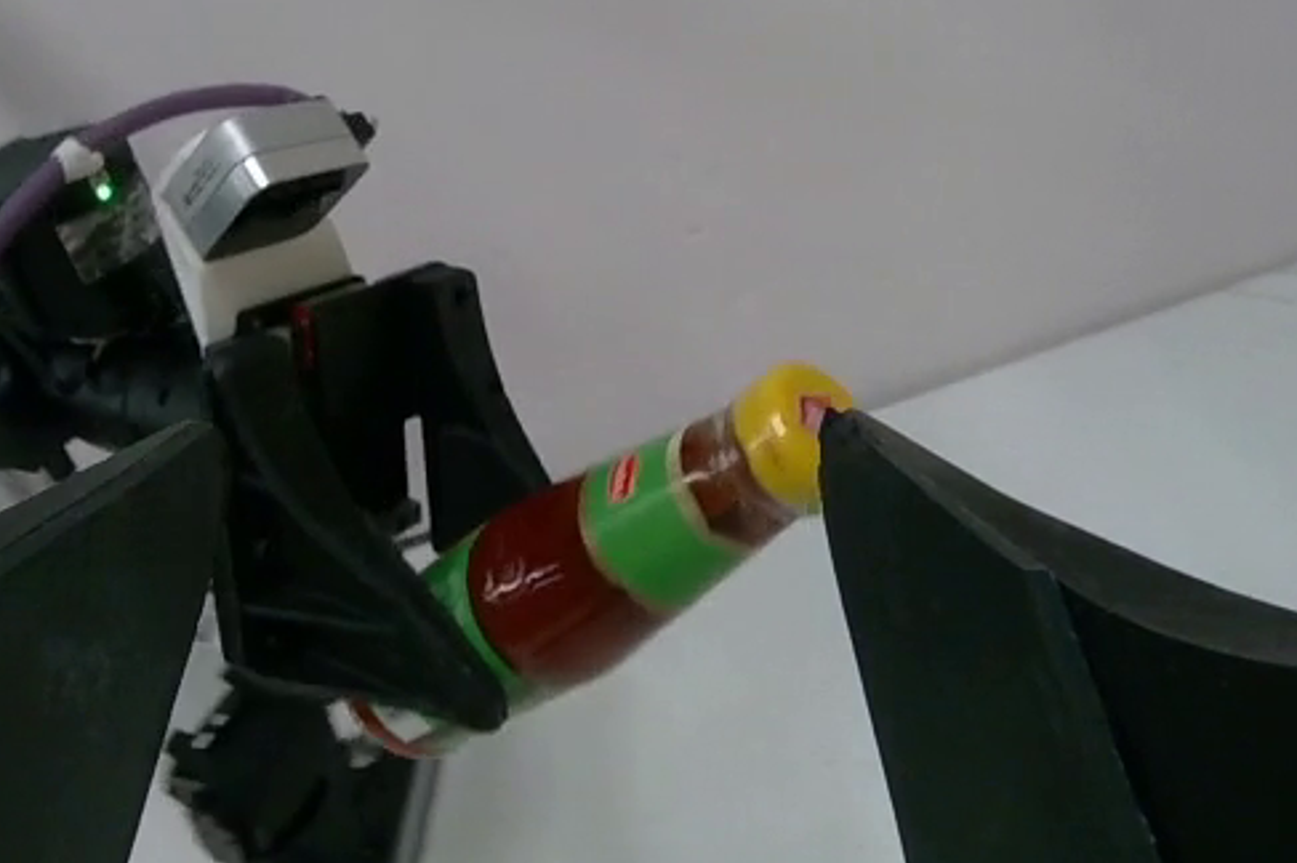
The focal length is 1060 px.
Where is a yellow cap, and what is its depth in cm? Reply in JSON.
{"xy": [781, 408], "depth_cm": 22.9}
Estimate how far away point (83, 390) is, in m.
0.353
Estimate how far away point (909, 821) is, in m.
0.113
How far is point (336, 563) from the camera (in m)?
0.282
